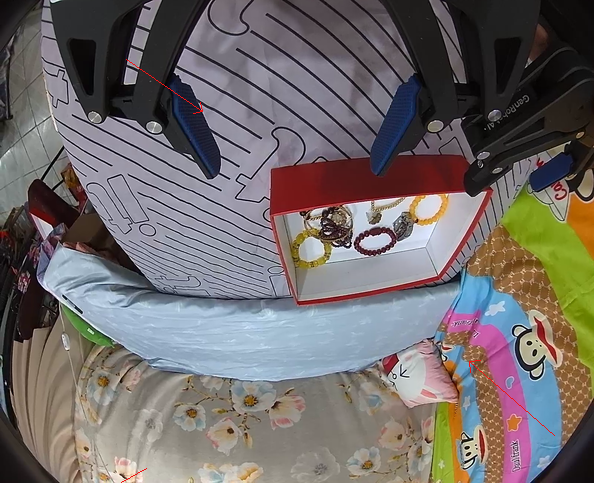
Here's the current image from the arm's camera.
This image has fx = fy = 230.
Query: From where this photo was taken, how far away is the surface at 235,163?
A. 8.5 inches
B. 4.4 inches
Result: A. 8.5 inches
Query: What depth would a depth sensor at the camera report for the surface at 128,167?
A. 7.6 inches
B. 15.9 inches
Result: A. 7.6 inches
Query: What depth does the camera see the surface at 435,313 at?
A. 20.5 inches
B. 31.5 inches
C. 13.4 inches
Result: A. 20.5 inches
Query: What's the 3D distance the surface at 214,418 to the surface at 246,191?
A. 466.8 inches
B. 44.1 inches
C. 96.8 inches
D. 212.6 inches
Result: B. 44.1 inches
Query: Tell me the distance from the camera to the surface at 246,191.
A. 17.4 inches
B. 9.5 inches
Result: B. 9.5 inches
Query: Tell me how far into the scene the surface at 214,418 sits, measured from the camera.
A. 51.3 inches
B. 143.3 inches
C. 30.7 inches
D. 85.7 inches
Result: C. 30.7 inches
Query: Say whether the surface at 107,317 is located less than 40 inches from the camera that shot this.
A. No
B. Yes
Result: B. Yes
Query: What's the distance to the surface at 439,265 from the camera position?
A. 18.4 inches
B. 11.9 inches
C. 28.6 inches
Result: B. 11.9 inches
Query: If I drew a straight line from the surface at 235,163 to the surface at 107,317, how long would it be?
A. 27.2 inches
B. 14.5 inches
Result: A. 27.2 inches
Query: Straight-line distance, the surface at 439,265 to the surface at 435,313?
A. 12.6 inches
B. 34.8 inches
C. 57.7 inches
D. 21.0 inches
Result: A. 12.6 inches
